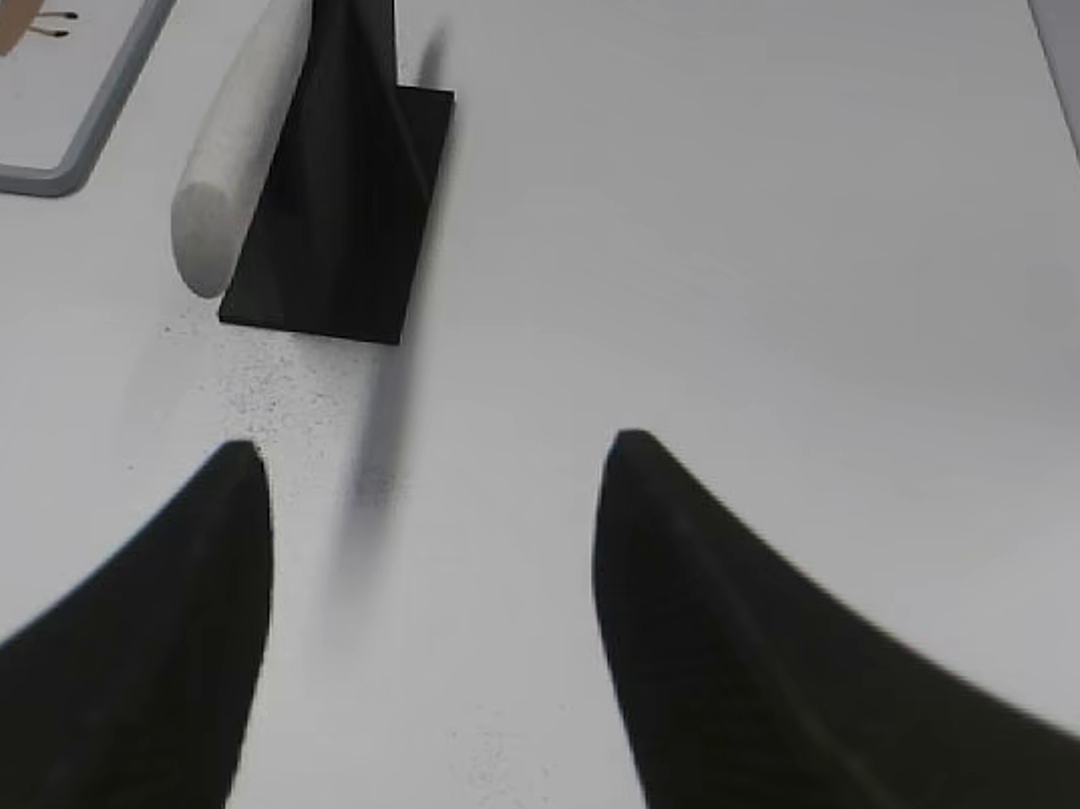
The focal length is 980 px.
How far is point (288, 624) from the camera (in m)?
0.344
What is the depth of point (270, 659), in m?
0.337
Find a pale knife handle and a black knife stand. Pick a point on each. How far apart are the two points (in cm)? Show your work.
Pale knife handle: pixel (232, 155), depth ~ 27.4 cm
Black knife stand: pixel (334, 236), depth ~ 39.9 cm
Offset in the image plane ~ 1.9 cm
Depth offset = 39.9 - 27.4 = 12.5 cm
Distance = sqrt(offset in the image plane**2 + depth offset**2) = sqrt(1.9**2 + 12.5**2) = 12.6 cm
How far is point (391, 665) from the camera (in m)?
0.336
